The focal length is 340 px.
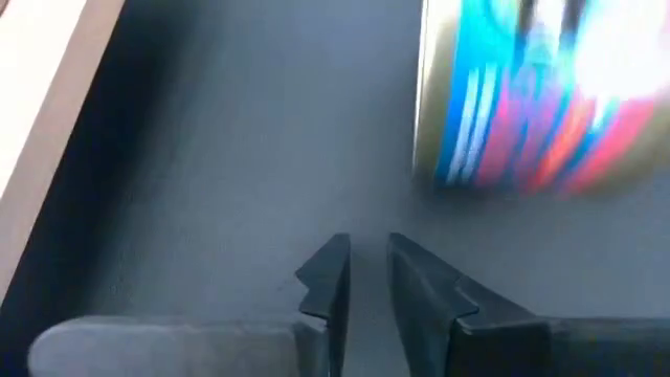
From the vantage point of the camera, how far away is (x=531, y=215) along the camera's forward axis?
119 millimetres

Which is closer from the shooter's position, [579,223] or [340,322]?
[340,322]

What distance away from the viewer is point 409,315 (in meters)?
0.083

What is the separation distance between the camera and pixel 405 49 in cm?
13.8

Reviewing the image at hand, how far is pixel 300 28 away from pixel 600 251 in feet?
0.468

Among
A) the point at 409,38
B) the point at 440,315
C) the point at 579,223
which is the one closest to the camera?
the point at 440,315

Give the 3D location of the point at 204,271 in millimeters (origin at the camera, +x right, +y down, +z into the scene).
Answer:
(-50, 30, 126)

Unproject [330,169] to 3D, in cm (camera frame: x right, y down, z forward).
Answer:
(-0.3, -0.9, 13.0)

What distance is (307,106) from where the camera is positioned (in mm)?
137

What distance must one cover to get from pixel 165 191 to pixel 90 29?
59mm

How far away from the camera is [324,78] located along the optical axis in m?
0.139

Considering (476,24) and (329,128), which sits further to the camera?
(329,128)

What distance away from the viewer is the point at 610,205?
0.118 metres

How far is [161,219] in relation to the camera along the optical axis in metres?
0.132

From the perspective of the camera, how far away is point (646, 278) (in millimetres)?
112

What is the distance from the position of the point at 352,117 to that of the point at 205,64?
2.72 inches

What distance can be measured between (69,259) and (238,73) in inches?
3.95

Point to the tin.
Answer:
(544, 105)
